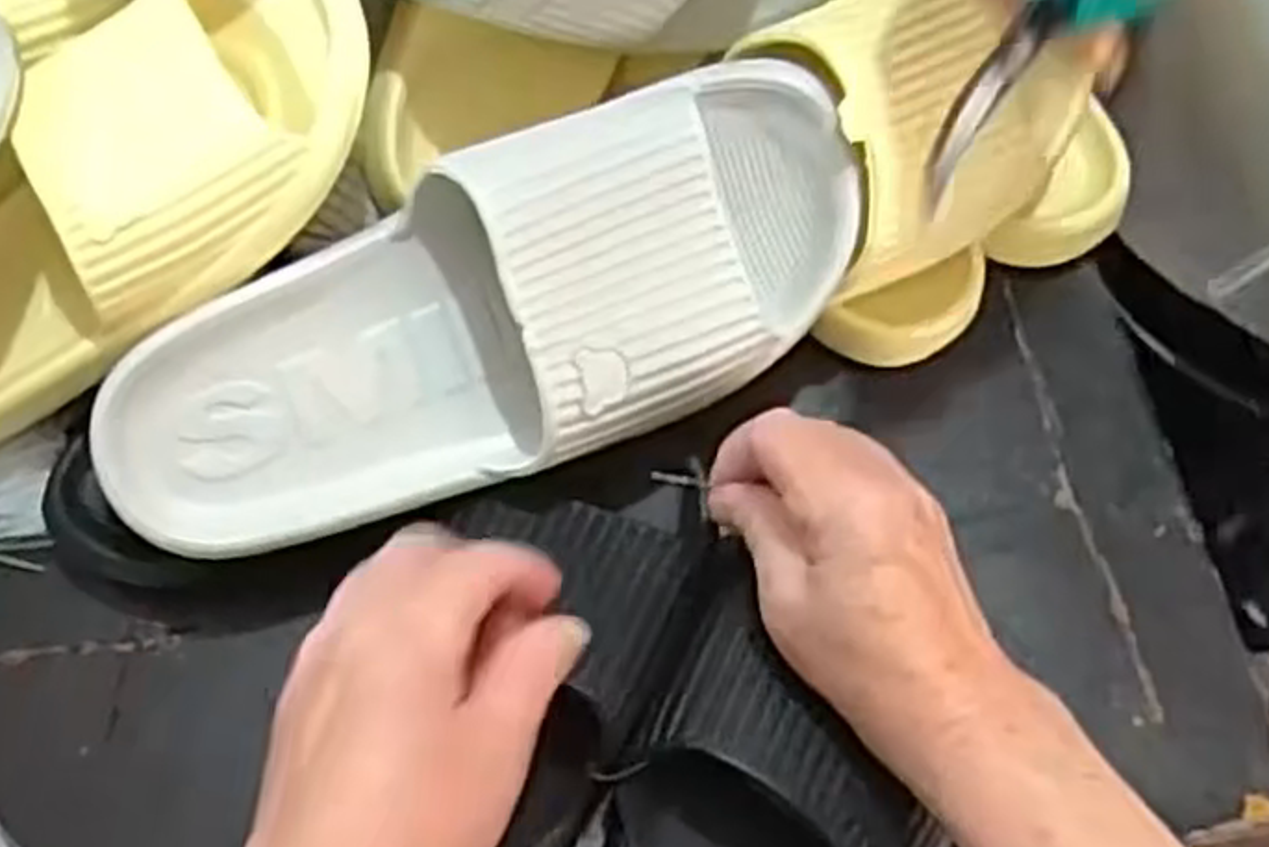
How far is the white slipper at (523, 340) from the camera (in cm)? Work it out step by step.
Opposite edges: (89, 452), (860, 184)
Real size across the view ≈ 28.9 cm
Size in the image = sqrt((860 - 89)^2 + (452 - 184)^2) = 816 px
Focal length ≈ 1290 px
Depth = focal length * real size / size in the image = 1290 * 28.9 / 816 = 45.7 cm
